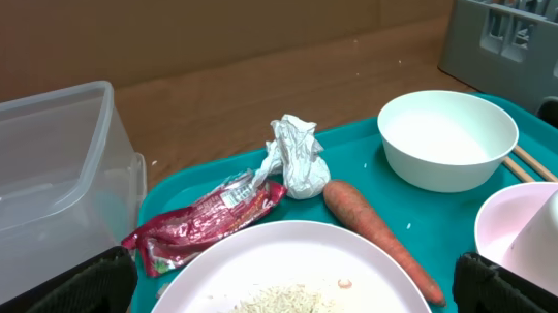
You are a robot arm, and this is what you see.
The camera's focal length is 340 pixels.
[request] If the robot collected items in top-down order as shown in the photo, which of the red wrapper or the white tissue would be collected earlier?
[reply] The white tissue
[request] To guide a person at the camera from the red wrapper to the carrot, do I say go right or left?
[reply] Right
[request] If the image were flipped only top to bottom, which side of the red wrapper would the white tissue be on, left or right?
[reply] Right
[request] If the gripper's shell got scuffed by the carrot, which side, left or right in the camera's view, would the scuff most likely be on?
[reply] Right
